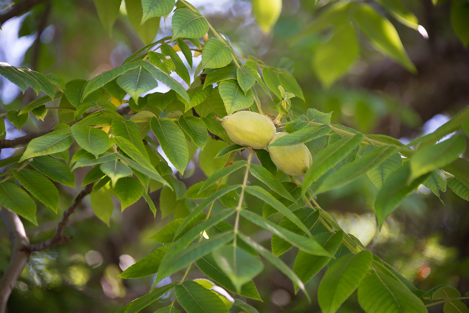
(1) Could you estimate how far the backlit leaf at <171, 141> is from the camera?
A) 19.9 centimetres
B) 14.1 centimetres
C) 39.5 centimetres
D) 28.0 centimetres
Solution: C) 39.5 centimetres
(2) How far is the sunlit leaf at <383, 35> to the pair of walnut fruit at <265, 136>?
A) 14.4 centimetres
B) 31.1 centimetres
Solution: A) 14.4 centimetres
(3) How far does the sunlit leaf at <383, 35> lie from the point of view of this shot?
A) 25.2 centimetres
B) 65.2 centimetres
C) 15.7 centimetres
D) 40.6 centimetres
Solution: D) 40.6 centimetres
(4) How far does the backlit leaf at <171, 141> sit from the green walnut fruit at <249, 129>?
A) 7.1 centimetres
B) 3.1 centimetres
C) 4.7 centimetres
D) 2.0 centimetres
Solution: A) 7.1 centimetres
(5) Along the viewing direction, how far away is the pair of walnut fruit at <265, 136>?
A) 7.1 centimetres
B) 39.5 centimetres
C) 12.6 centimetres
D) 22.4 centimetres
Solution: B) 39.5 centimetres
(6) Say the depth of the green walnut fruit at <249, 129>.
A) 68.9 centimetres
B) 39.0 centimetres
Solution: B) 39.0 centimetres
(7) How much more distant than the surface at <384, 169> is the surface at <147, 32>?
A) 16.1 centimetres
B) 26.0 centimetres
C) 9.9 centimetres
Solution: A) 16.1 centimetres
